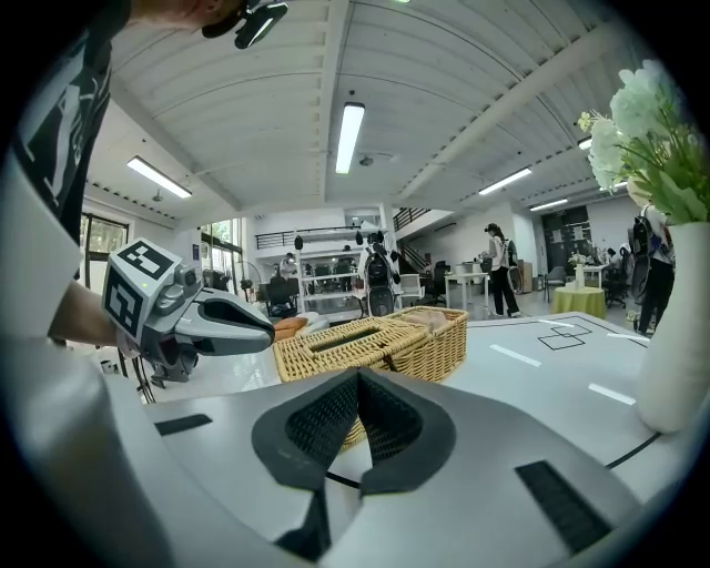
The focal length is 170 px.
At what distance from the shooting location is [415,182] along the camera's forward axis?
126.73 inches

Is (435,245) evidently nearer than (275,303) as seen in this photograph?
No

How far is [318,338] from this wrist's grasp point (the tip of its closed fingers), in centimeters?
14.3

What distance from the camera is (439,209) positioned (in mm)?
4212

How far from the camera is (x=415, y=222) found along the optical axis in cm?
542.3

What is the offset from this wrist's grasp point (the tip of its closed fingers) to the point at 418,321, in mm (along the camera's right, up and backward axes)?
(111, -9, -166)

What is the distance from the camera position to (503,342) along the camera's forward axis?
0.307 meters

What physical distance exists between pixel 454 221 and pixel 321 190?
4454 millimetres

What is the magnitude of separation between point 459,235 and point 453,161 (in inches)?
118.16

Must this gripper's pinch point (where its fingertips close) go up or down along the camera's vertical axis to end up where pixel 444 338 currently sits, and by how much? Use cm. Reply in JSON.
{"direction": "down", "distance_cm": 3.0}

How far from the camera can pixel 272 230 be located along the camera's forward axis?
6116 mm

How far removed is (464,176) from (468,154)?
2.767 feet

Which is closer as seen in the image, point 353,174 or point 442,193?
point 353,174

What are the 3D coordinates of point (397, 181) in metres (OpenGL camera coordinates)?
(0.873, 2.279, -3.279)

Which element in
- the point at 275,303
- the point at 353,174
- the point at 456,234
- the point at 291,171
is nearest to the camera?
the point at 291,171

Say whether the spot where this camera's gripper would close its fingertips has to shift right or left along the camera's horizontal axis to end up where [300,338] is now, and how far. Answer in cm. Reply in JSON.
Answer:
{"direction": "left", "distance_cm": 8.1}

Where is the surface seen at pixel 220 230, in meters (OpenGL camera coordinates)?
(-5.564, 2.217, -5.454)

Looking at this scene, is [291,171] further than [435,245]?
No

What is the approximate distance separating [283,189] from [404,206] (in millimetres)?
3006

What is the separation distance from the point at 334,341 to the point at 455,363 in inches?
8.62

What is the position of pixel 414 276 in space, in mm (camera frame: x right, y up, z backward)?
(1190, 173, -3420)

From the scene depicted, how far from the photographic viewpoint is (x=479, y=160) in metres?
2.303

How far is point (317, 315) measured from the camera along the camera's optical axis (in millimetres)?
2991

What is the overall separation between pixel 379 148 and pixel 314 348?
3043 millimetres

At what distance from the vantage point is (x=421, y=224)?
5283mm

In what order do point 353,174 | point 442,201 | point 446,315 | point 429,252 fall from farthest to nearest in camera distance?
point 429,252 > point 442,201 > point 353,174 > point 446,315

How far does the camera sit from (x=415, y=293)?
134.45 inches
